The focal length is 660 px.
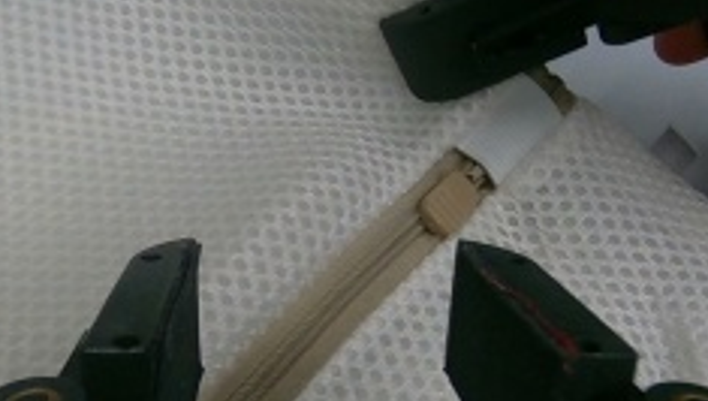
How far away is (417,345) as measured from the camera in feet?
0.483

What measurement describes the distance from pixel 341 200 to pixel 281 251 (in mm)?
21

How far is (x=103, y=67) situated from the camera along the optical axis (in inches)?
6.59

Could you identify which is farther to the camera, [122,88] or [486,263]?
[122,88]

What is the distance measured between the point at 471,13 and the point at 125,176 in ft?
0.292

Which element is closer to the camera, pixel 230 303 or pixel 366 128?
pixel 230 303

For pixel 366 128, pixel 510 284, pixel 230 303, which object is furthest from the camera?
pixel 366 128

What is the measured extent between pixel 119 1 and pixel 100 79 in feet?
0.073

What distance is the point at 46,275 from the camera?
139mm

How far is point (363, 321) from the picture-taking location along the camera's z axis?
0.150 metres

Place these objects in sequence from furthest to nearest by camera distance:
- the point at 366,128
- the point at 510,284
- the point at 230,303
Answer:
the point at 366,128, the point at 230,303, the point at 510,284

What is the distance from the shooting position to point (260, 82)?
0.175m

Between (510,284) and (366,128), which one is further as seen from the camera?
(366,128)

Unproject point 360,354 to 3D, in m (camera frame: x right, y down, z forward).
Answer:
(0.001, 0.034, 0.145)

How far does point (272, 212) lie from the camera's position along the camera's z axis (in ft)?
0.509

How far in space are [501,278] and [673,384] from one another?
23 mm

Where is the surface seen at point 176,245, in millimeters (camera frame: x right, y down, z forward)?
(-27, 7, 95)

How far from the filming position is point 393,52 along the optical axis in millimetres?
161

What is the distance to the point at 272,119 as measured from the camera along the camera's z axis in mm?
173

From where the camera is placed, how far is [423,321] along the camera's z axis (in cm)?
15.2

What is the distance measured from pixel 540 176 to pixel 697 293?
0.044m

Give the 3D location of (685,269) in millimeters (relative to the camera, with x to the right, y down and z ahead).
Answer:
(76, 17, 163)

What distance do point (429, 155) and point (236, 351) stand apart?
0.072m
